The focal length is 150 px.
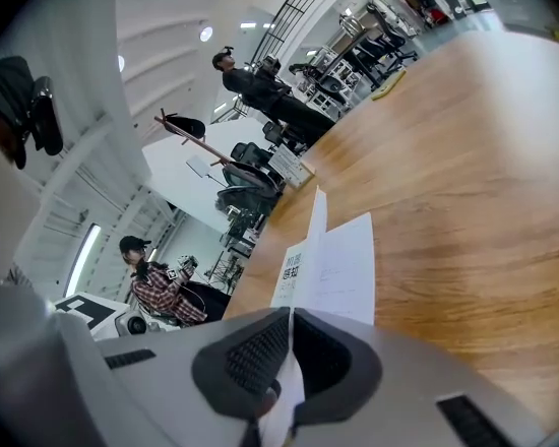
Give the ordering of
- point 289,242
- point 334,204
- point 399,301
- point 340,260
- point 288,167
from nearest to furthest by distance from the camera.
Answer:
point 399,301, point 340,260, point 334,204, point 289,242, point 288,167

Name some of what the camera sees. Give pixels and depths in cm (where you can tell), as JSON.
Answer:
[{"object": "checked shirt", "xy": [160, 286]}, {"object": "book", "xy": [343, 267], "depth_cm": 17.1}]

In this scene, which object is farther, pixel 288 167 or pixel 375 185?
pixel 288 167

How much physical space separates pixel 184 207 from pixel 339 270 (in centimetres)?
333.3

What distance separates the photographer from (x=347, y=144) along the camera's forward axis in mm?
381

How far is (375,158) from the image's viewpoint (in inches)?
9.21

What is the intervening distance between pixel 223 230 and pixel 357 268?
126.70 inches

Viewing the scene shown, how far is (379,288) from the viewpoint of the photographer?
0.118m

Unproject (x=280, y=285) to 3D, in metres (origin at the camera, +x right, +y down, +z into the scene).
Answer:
(0.000, 0.115, 0.269)

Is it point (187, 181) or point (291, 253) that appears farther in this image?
point (187, 181)

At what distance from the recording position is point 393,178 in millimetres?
175

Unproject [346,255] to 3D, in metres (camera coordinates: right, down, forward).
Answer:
(0.083, 0.040, 0.178)

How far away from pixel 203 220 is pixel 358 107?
3122mm

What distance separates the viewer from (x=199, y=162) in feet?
8.355

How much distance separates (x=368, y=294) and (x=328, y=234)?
0.401 ft

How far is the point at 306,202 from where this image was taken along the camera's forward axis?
402 millimetres

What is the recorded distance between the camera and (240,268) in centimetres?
388.4

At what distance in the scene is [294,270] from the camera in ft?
0.842
